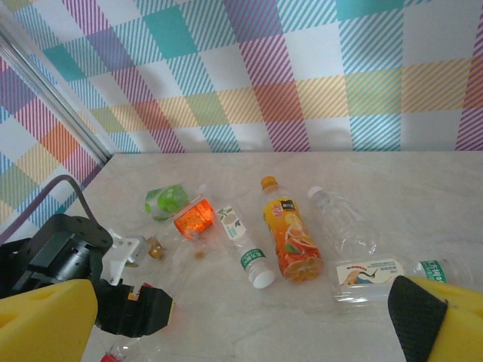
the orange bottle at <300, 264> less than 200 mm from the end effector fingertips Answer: no
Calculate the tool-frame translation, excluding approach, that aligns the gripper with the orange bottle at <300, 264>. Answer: right by 86 mm / down by 216 mm
